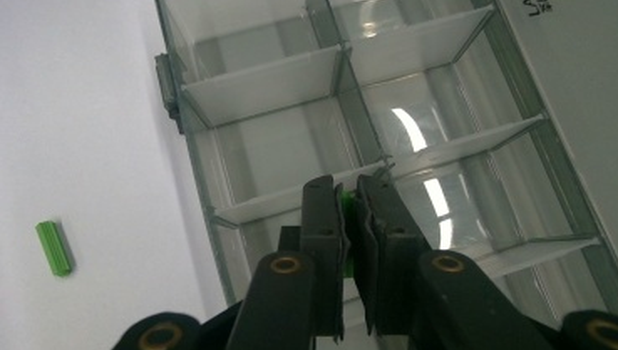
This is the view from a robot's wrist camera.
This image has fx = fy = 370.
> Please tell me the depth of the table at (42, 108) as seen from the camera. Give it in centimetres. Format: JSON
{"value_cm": 17.7}
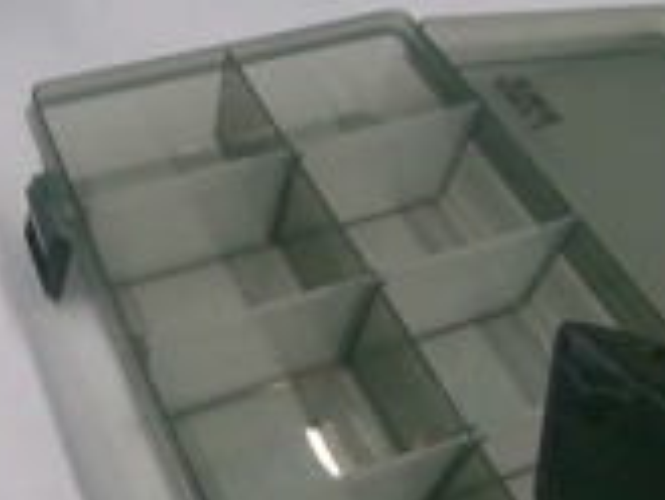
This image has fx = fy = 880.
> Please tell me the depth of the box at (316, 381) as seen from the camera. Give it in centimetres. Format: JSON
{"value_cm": 25.5}
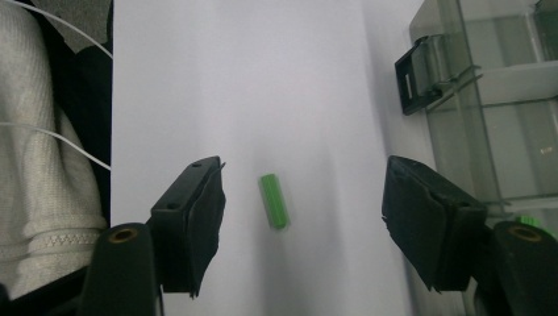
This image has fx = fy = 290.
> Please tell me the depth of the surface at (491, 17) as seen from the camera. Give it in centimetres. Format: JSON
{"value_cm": 14.8}
